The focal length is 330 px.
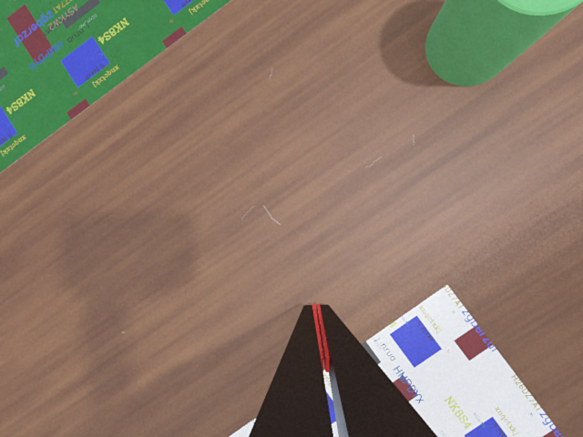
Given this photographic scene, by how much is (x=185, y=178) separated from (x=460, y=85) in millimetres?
126

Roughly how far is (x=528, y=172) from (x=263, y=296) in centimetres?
12.4

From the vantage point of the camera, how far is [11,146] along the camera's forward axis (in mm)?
942

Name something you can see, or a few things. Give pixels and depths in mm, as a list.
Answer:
- cylinder [487, 35]: 105 mm

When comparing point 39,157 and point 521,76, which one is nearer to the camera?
point 521,76

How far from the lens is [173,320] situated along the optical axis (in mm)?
150

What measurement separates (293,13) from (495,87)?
0.093 metres

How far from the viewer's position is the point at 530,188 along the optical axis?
0.136 m

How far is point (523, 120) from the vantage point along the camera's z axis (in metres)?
0.137

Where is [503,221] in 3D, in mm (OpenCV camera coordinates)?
(88, 1, 137)

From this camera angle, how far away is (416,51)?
141 millimetres

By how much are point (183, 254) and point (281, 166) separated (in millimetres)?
60

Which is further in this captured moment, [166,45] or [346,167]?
[166,45]

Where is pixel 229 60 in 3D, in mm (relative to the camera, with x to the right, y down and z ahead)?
(-28, -72, 149)

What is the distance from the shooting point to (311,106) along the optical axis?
145 millimetres

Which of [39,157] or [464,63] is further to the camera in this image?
[39,157]

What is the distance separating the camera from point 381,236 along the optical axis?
14.1 cm

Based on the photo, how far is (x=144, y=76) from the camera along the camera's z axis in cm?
15.3
